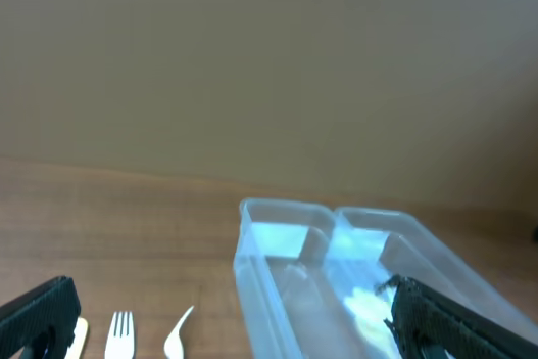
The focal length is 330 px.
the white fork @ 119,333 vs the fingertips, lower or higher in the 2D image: Lower
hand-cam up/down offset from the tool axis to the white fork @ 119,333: Down by 210 millimetres
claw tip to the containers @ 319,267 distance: 420 millimetres
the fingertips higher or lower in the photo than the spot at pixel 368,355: Higher
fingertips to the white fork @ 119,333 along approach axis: 152 millimetres
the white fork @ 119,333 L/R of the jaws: Left
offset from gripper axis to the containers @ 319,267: Right by 120 millimetres, down by 262 millimetres
